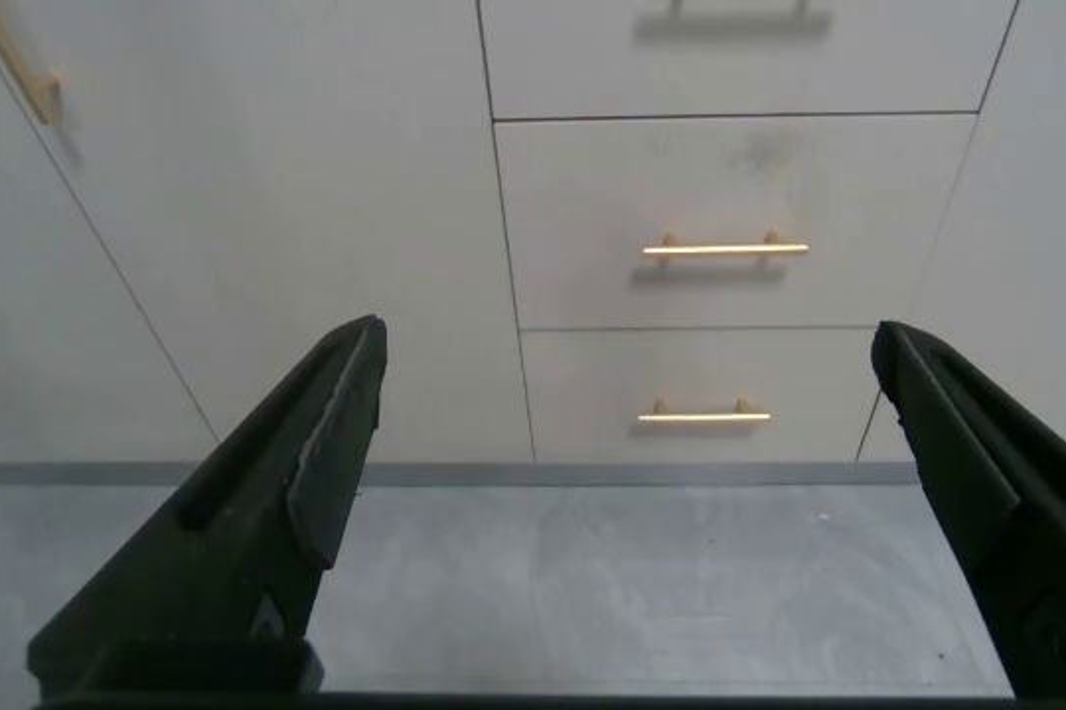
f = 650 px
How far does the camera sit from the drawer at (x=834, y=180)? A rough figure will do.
Roughly 24 inches.
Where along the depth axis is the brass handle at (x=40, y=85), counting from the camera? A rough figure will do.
Looks like 21 inches.
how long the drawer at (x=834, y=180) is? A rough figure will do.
I'd say 17 inches.
